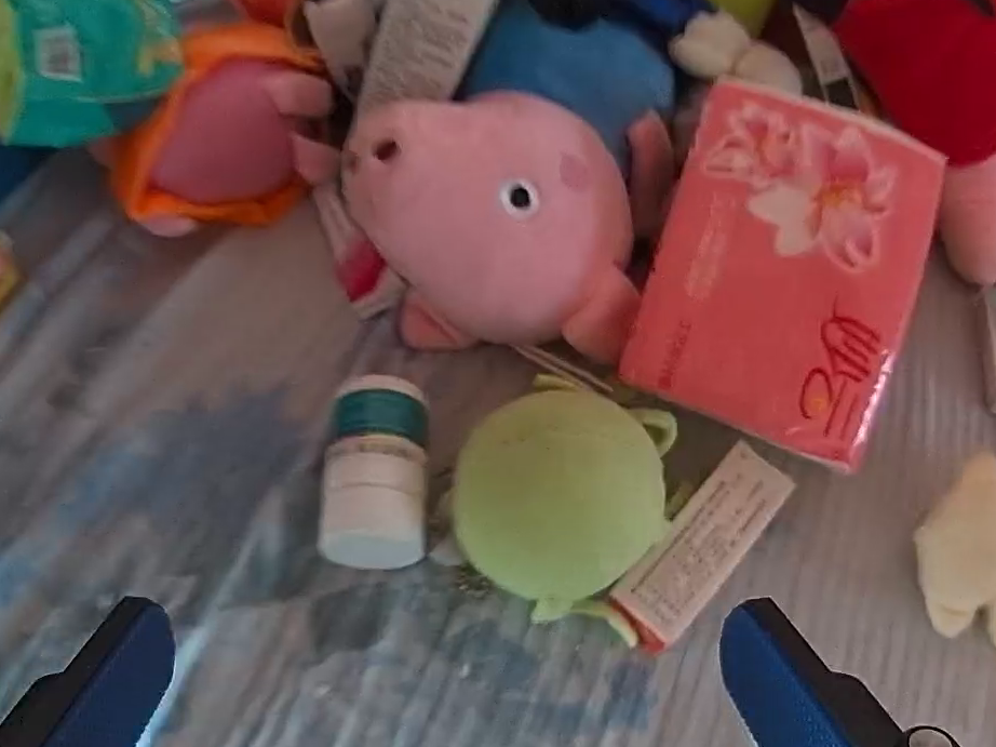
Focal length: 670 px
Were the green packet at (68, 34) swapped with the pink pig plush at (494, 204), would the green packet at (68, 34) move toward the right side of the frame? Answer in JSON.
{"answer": "yes"}
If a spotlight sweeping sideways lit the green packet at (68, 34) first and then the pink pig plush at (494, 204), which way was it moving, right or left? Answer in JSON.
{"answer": "right"}
